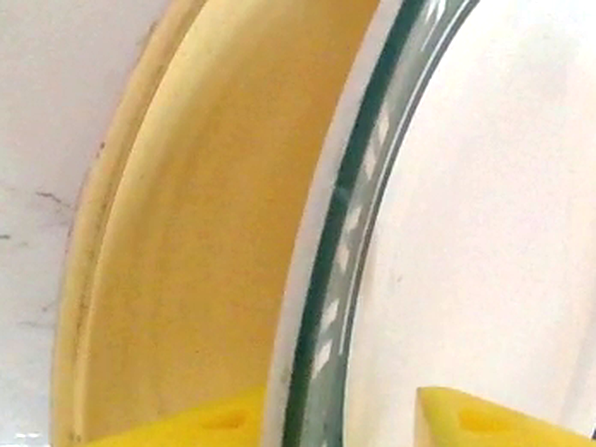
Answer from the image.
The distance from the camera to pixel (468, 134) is fourteen centimetres.
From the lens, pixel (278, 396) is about six centimetres away.
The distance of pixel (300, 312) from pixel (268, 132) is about seven centimetres.
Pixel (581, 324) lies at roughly eighteen centimetres from the camera.
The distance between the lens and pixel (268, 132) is thirteen centimetres.
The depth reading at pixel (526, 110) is fifteen centimetres.
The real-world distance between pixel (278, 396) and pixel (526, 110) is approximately eleven centimetres.
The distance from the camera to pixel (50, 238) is twelve centimetres.
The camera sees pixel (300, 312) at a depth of six centimetres.
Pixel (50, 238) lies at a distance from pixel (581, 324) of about fourteen centimetres.
